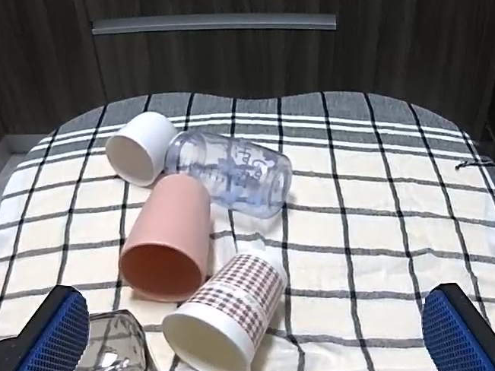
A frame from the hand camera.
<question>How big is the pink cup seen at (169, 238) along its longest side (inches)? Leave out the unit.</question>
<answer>4.7</answer>
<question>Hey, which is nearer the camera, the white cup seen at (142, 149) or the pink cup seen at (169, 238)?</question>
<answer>pink cup</answer>
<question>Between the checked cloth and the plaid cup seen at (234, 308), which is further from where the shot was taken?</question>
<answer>checked cloth</answer>
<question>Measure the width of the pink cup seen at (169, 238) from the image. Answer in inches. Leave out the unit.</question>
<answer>2.9</answer>
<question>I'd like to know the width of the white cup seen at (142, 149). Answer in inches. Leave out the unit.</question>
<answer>3.5</answer>
